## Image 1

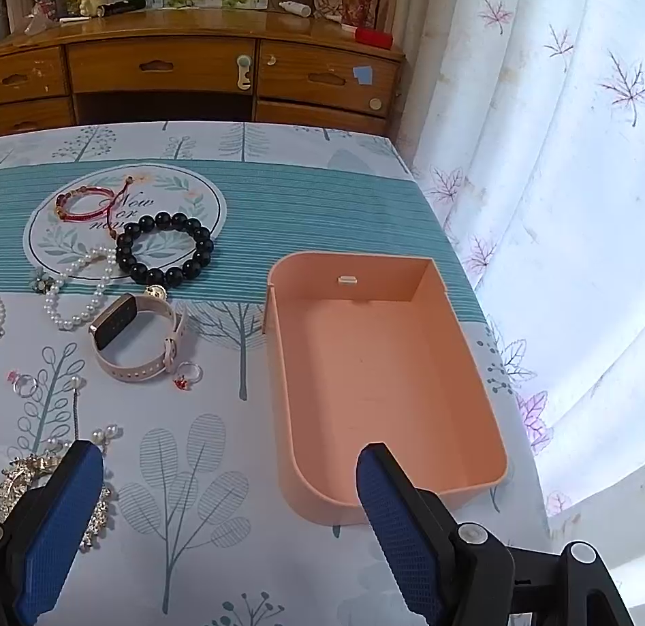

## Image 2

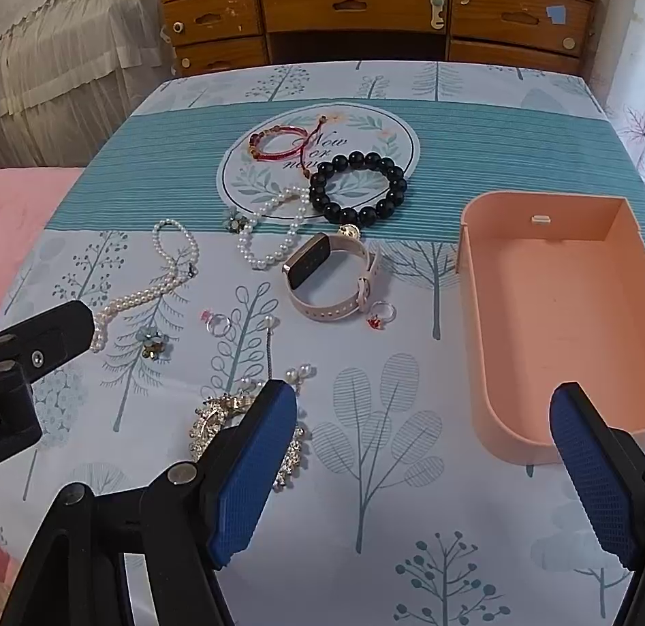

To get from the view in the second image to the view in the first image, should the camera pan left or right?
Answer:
Right
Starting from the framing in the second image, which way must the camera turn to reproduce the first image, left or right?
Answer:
Right
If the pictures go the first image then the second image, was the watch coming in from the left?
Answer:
Yes
